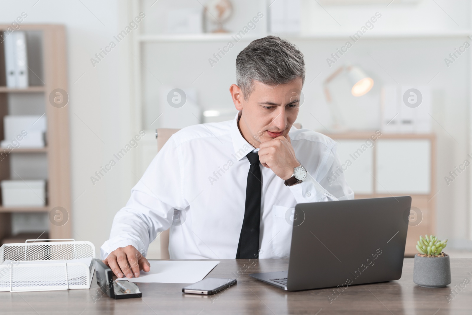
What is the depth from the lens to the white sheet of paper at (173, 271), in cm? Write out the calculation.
Edges: (116, 279), (219, 261)
Physical span across the line of sight ≈ 33.1 cm
Span in the image = sqrt((219 - 116)^2 + (279 - 261)^2) = 105 px
Focal length ≈ 1160 px
Depth = focal length * physical span / span in the image = 1160 * 33.1 / 105 = 365.7 cm
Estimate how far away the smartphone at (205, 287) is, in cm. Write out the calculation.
Edges: (182, 291), (236, 280)
Physical span across the line of sight ≈ 15.5 cm
Span in the image = sqrt((236 - 182)^2 + (291 - 280)^2) = 55 px
Depth = focal length * physical span / span in the image = 1160 * 15.5 / 55 = 326.9 cm
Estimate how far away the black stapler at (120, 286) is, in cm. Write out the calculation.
Edges: (94, 262), (141, 295)
Physical span across the line of sight ≈ 15.9 cm
Span in the image = sqrt((141 - 94)^2 + (295 - 262)^2) = 57 px
Depth = focal length * physical span / span in the image = 1160 * 15.9 / 57 = 323.6 cm
